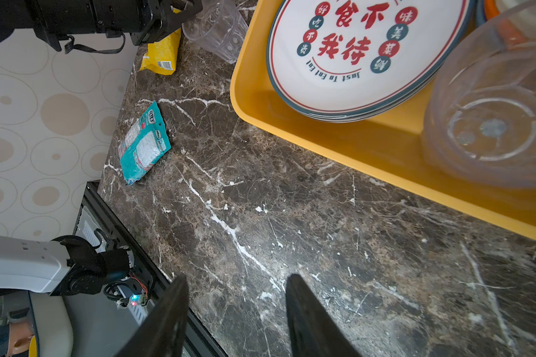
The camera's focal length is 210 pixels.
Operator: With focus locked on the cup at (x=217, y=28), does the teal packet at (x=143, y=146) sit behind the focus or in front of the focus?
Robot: Behind the focus.
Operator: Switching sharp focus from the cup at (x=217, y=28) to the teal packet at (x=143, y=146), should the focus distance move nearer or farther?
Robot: Farther.
